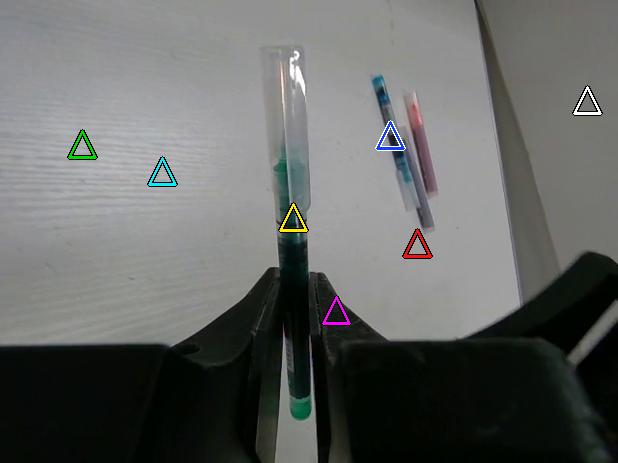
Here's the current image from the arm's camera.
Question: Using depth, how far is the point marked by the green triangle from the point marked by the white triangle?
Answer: approximately 685 mm

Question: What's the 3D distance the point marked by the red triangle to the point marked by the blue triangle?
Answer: approximately 119 mm

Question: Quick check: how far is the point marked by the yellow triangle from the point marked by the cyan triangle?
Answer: approximately 137 mm

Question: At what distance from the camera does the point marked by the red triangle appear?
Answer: approximately 412 mm

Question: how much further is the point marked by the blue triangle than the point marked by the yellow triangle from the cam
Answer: approximately 266 mm

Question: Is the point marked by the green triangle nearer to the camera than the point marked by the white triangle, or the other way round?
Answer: the point marked by the green triangle

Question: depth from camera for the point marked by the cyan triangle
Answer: approximately 227 mm

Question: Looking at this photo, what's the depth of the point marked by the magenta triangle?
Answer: approximately 100 mm

